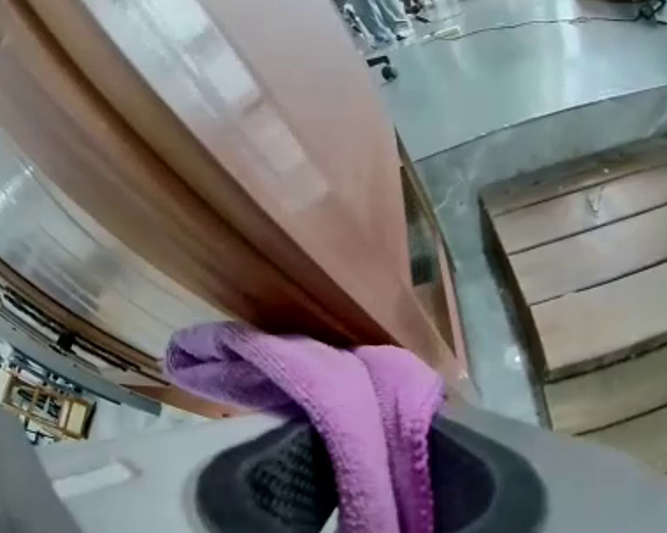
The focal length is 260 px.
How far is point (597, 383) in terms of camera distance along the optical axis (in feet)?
0.858

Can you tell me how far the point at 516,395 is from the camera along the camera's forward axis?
392mm

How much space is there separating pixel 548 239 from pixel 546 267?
0.055m

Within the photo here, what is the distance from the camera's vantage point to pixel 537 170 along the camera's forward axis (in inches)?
16.30

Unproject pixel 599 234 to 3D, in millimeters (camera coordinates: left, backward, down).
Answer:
(-405, -286, -50)

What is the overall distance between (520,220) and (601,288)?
0.176m

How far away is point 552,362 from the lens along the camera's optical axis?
0.246 metres

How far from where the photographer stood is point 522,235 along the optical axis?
1.185 ft

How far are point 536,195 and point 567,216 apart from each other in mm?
75

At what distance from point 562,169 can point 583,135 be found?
0.082 meters

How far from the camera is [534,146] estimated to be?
0.389m

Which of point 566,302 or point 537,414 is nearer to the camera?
point 566,302

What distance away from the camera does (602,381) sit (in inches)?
10.11

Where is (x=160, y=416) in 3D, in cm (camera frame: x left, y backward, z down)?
(77.8, -100.7, 64.9)

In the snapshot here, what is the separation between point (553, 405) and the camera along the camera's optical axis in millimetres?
285

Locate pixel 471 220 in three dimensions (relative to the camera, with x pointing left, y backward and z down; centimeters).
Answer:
(-30.7, -53.9, -10.6)

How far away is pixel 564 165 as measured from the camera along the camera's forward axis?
38.4cm

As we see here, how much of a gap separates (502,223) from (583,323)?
0.214 meters

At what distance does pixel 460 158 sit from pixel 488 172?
68mm
